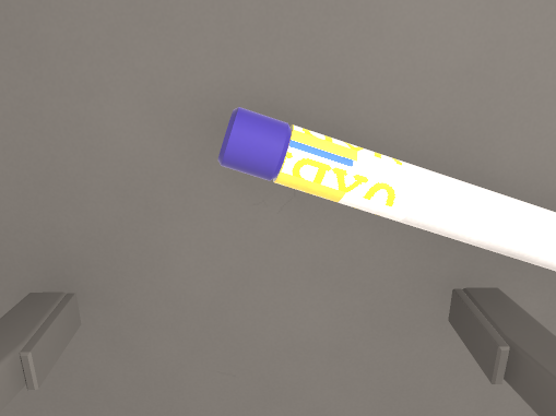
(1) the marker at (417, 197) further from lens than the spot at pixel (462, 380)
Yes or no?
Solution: No
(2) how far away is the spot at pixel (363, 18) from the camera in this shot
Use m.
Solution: The spot at pixel (363, 18) sits about 0.094 metres away.
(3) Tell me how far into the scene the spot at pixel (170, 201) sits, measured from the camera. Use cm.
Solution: It's 10.6 centimetres away.
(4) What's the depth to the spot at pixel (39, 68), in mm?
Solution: It's roughly 94 millimetres from the lens.
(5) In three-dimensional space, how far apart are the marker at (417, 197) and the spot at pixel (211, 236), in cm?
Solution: Straight line: 4.9 centimetres.
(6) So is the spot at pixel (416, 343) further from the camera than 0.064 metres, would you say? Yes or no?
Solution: Yes
